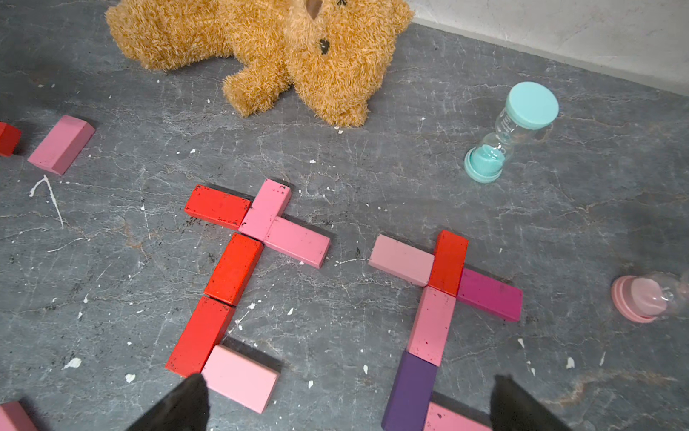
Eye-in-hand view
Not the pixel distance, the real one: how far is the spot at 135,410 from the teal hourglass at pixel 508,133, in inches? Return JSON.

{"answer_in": 15.8}

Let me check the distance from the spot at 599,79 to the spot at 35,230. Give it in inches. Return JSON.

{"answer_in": 27.6}

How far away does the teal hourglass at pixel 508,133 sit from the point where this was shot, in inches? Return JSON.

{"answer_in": 10.6}

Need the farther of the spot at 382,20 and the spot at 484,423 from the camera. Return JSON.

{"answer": "spot at 382,20"}

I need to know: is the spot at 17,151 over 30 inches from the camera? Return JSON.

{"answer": false}

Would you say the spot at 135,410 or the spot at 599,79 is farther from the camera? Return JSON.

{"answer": "spot at 599,79"}

